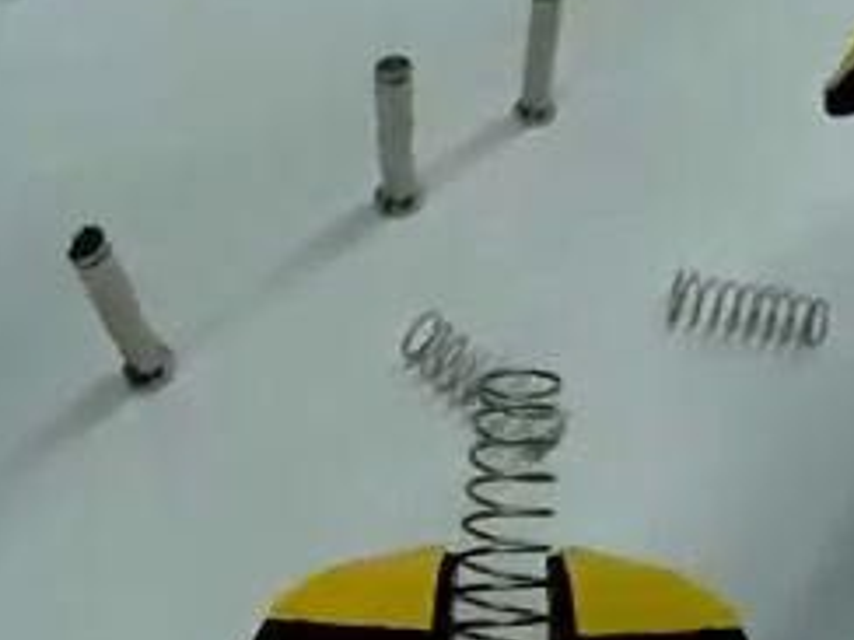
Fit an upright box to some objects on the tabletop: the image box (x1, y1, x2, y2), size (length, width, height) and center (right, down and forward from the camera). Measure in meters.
silver metal cylinder: [70, 224, 175, 388], [0.012, 0.011, 0.059], [-0.083, 0.003, 0.195] m
silver metal cylinder: [374, 56, 420, 217], [0.012, 0.006, 0.058], [-0.011, -0.055, 0.234] m

